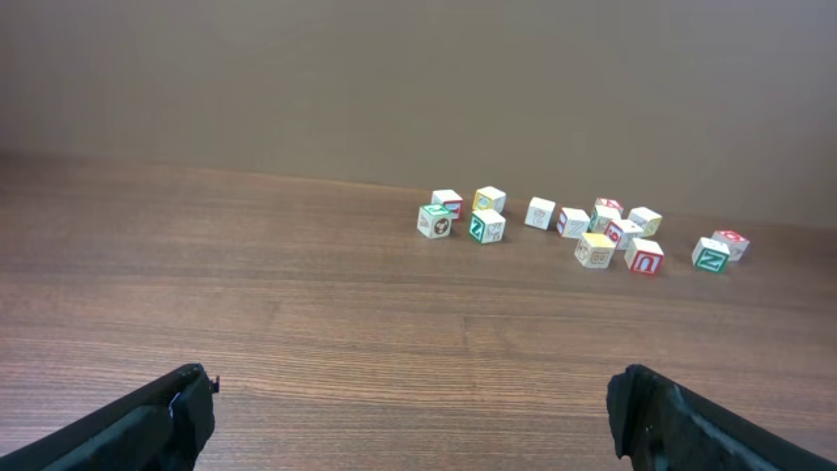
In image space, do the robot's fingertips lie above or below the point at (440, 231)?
The robot's fingertips appear below the point at (440, 231) in the photo.
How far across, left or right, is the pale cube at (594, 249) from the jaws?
19.8 cm to the right, approximately.
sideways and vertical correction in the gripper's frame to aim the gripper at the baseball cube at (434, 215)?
You'd move 1.8 cm to the right and 12.2 cm down.
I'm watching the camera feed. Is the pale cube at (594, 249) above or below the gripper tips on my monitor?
The pale cube at (594, 249) appears above the gripper tips in the image.
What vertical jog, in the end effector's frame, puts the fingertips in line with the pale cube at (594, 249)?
The gripper's vertical error to the pale cube at (594, 249), expressed in its own frame, is 15.2 cm down.
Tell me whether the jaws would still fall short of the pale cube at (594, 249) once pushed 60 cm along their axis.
No
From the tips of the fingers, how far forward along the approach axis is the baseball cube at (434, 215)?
The baseball cube at (434, 215): 38.2 cm.
